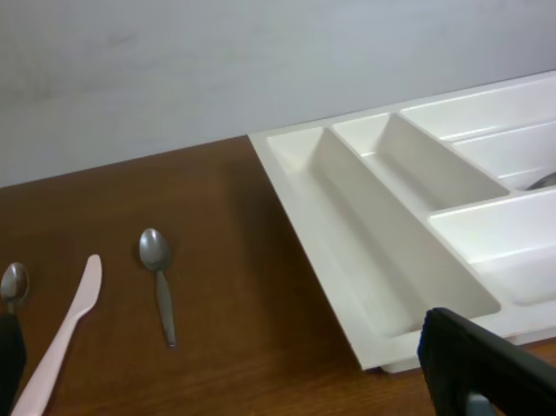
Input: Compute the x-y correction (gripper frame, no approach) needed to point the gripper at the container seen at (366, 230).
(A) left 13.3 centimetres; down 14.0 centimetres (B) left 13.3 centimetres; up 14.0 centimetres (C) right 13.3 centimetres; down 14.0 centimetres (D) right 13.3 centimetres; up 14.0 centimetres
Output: C
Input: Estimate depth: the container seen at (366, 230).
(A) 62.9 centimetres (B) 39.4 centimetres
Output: B
